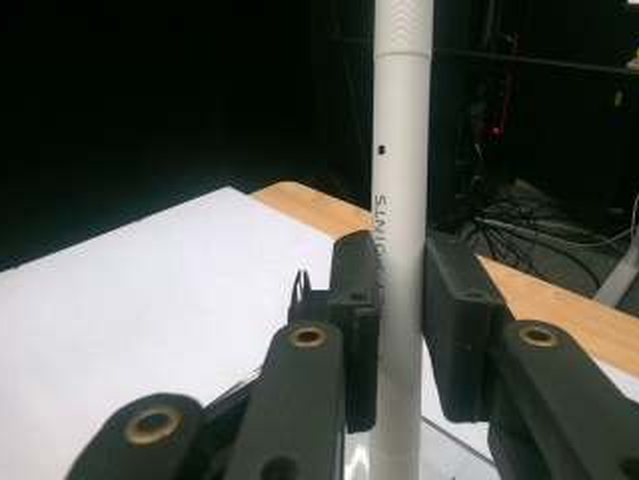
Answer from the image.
The white pen at (398, 181) lies at roughly 8.3 cm from the camera.
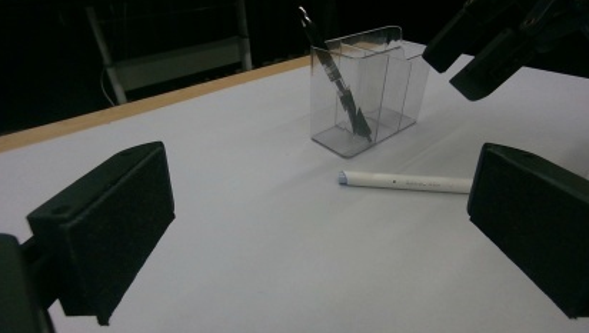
The black pen at (336, 77) lies at roughly 28.3 cm from the camera.
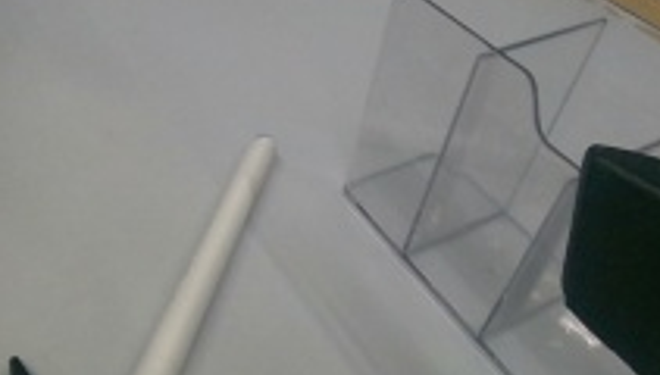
The white pen at (195, 298) lies at roughly 23.3 cm from the camera.
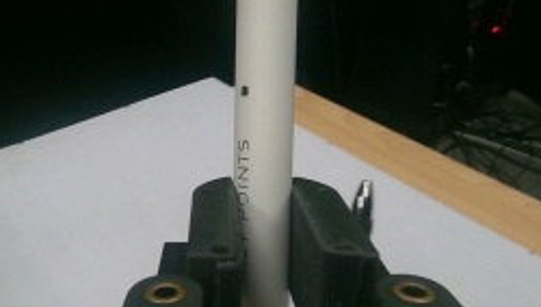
The white pen at (262, 145) lies at roughly 8.5 cm from the camera.
